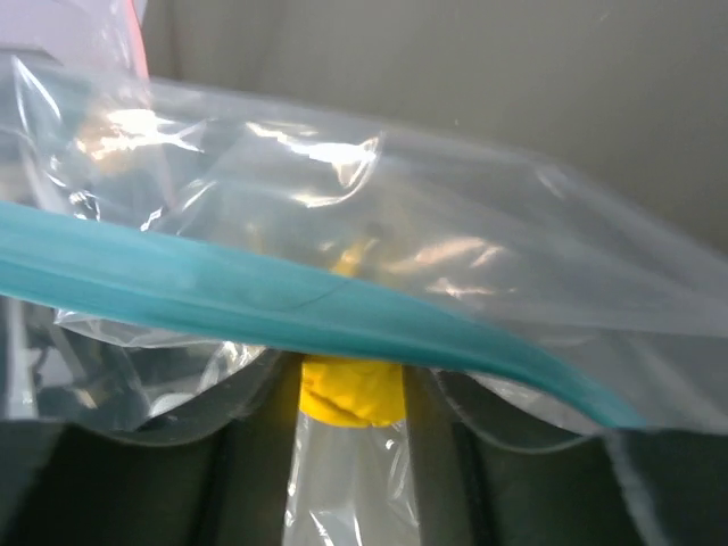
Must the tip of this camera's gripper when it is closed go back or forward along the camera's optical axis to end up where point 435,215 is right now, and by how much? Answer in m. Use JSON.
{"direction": "forward", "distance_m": 0.039}

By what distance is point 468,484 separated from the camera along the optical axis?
6.1 centimetres

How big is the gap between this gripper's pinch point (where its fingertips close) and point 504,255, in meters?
0.065

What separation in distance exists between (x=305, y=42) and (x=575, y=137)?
17.8cm

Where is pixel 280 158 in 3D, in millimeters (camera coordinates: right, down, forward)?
(-45, -63, 238)

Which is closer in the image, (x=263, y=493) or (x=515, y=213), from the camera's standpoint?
(x=263, y=493)

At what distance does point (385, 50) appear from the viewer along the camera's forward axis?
217 mm

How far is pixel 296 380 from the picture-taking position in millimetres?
122

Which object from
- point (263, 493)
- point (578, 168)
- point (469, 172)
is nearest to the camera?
point (263, 493)

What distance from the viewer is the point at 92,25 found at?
1.672ft

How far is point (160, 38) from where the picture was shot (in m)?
0.426

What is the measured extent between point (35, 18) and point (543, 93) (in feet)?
1.882

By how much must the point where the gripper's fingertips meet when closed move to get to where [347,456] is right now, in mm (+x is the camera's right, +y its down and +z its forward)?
(-4, 68, 69)

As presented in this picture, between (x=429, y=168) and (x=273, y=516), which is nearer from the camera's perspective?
(x=273, y=516)

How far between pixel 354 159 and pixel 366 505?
0.166 metres

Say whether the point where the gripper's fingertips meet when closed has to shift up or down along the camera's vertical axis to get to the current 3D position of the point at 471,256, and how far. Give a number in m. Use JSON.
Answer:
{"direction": "up", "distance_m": 0.028}

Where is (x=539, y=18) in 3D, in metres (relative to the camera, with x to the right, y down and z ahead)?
(0.065, -0.096, 0.163)

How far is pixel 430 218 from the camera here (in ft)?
0.623

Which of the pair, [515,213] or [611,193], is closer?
[611,193]

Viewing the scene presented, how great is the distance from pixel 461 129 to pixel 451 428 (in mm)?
143

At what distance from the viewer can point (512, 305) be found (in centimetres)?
16.0

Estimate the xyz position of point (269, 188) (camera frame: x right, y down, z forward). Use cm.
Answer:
(-4.9, -4.6, 22.9)

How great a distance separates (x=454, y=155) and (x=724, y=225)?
0.096 metres

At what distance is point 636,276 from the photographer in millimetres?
137

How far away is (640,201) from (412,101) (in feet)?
0.355

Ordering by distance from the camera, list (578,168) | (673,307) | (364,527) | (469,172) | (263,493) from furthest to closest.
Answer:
(364,527)
(469,172)
(578,168)
(673,307)
(263,493)

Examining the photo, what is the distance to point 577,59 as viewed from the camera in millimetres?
153
